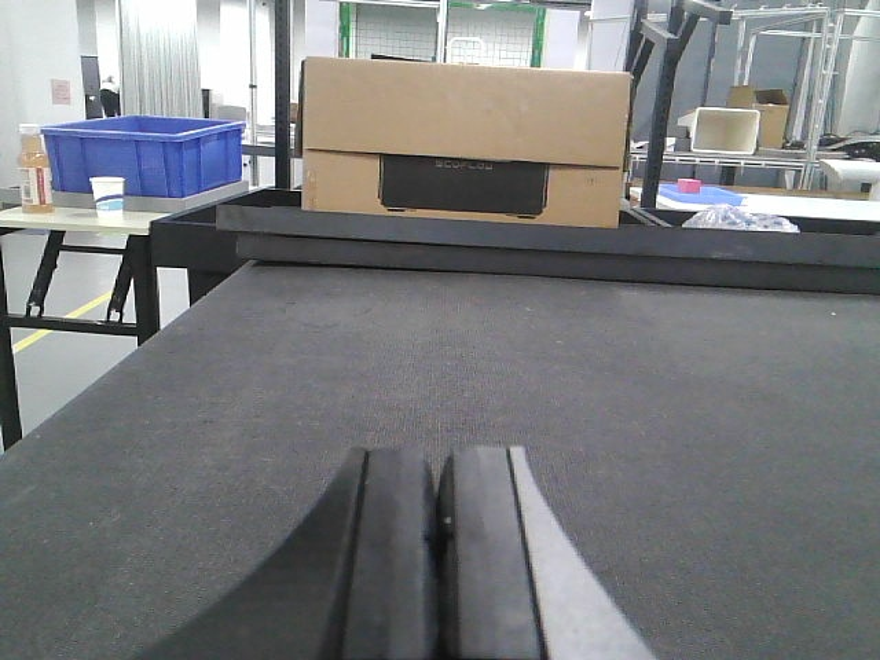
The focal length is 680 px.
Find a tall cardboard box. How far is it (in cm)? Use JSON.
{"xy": [461, 138], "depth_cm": 94.4}
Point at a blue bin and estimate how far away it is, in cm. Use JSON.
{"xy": [138, 154], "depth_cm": 148.6}
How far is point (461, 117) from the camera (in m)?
0.939
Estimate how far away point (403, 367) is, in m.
0.625
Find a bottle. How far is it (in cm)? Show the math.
Pixel: (35, 167)
Endpoints: (31, 125), (38, 212)
Apparent span = √((38 - 31)² + (212 - 125)²) = 87 px
Actual span ≈ 18.0 cm
Depth = focal length · actual span / apparent span = 680 · 18.0 / 87 = 140.7 cm
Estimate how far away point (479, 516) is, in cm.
9.4
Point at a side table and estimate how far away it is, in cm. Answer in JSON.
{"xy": [68, 222], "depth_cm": 137.0}
